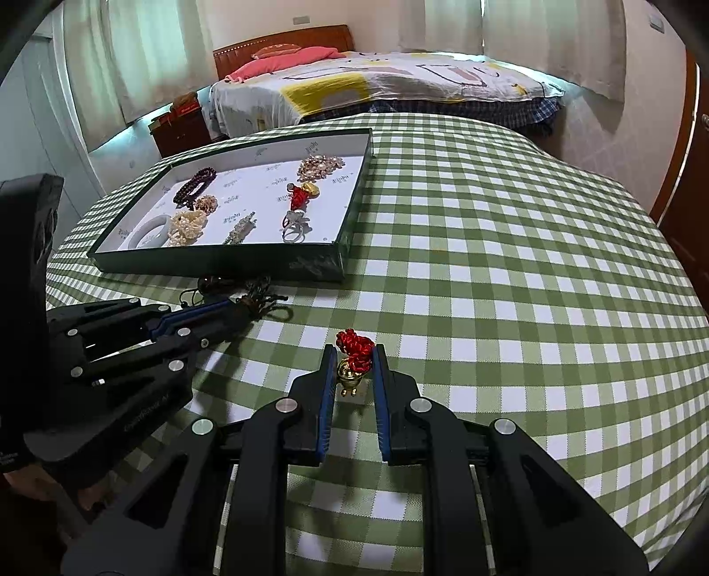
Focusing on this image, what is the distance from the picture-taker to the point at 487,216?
21.7cm

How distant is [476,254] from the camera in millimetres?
189

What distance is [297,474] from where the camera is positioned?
0.357 ft

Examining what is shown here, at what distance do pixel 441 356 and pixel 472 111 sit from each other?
96.5cm

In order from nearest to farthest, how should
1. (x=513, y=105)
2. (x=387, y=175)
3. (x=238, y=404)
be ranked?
(x=238, y=404)
(x=387, y=175)
(x=513, y=105)

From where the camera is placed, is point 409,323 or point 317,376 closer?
point 317,376

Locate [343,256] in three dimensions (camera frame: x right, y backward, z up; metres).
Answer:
(-0.007, -0.173, 0.019)

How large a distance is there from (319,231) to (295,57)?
89.82 inches

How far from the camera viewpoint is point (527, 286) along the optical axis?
165 millimetres

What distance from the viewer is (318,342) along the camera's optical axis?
15.7 centimetres

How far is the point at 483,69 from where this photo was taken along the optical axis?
0.86 m

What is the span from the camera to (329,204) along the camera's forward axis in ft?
0.81

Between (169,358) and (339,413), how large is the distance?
3.47 inches

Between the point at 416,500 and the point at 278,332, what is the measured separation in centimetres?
12.5

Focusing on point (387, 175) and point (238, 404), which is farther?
point (387, 175)

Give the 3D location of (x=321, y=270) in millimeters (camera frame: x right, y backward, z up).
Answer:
(-22, -176, 9)

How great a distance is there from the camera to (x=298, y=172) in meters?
0.29

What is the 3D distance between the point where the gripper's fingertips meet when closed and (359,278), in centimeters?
7.1

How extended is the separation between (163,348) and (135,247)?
0.833 feet

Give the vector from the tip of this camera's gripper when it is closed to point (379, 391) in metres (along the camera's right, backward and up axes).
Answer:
(0.008, 0.037, -0.001)

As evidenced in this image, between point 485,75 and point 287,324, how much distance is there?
1.27 meters

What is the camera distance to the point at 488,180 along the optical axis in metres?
0.26

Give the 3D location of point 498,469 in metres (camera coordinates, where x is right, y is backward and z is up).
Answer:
(0.039, -0.053, -0.050)

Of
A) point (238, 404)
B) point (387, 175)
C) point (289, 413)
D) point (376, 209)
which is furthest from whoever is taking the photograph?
point (387, 175)

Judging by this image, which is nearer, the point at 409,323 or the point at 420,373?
the point at 420,373

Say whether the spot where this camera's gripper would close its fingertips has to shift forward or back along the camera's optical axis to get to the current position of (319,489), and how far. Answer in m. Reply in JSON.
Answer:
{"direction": "back", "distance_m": 0.026}

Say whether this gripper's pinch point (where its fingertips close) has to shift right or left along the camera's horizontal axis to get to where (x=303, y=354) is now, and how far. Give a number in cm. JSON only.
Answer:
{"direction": "left", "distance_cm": 3.1}
